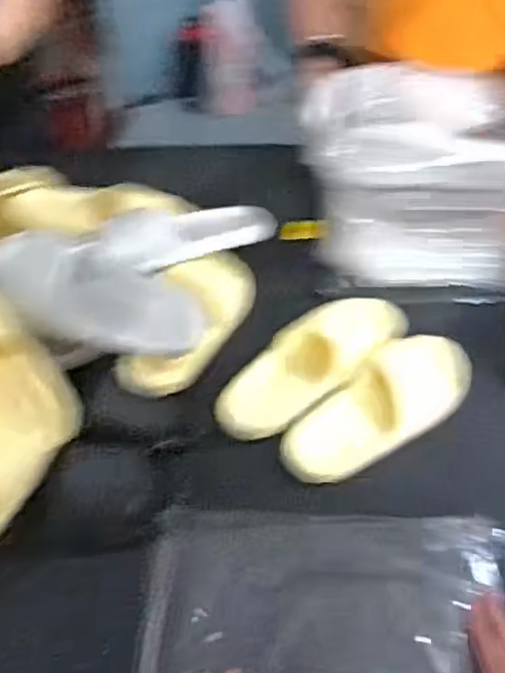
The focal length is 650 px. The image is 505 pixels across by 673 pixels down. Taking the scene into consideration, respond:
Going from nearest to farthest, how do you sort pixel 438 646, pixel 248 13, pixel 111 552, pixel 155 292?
pixel 438 646, pixel 111 552, pixel 155 292, pixel 248 13

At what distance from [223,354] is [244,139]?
3.119 feet

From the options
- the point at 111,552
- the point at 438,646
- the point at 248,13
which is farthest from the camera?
the point at 248,13

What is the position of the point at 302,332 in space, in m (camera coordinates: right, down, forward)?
(0.067, -0.004, 0.846)

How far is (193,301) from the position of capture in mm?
856

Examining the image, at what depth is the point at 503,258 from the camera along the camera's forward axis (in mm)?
880

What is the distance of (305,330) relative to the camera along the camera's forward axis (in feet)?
2.774

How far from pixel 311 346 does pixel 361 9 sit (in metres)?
0.547

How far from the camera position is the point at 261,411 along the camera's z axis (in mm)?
795

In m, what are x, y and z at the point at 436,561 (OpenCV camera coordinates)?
(0.209, 0.256, 0.709)

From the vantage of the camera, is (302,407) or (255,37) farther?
(255,37)

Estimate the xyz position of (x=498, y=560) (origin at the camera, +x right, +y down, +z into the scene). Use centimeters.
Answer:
(27.3, 25.1, 68.9)

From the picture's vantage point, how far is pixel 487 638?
2.133 ft

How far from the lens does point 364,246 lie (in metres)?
0.924

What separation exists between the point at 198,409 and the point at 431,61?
2.057 ft

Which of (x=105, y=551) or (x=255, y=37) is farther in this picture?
(x=255, y=37)

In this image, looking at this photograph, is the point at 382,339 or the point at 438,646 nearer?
the point at 438,646

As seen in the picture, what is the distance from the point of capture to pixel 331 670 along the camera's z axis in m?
0.665

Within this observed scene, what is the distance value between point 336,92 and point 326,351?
1.254 feet

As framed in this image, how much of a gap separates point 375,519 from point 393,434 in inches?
4.08

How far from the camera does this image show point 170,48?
1.695 m

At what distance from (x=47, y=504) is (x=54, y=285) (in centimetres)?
25.2

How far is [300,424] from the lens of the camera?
31.37 inches
